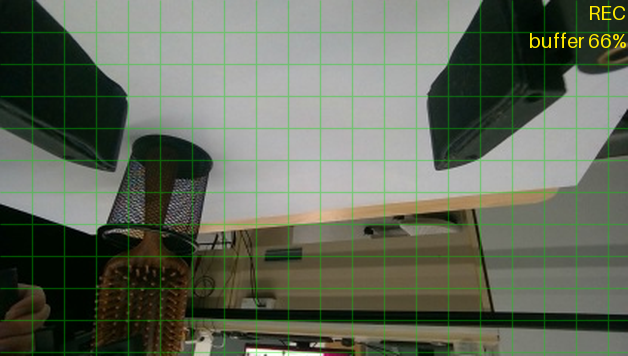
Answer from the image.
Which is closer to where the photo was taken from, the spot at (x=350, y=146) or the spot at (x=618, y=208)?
the spot at (x=350, y=146)
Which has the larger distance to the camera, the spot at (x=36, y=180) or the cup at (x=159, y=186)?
the spot at (x=36, y=180)
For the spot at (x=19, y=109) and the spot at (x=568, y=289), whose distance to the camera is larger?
the spot at (x=568, y=289)
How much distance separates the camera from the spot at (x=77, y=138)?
roughly 7.3 centimetres
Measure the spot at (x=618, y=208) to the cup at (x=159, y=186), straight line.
roughly 149.8 centimetres
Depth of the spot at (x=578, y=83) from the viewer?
roughly 22.9 centimetres
